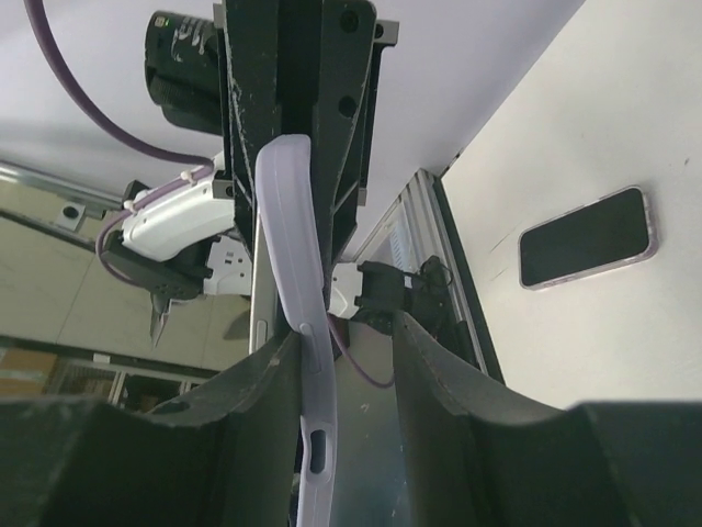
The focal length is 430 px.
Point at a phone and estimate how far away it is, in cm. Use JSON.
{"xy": [606, 235], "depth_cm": 41.9}
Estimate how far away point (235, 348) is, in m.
2.864
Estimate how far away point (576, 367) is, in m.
0.421
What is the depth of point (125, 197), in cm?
45.0
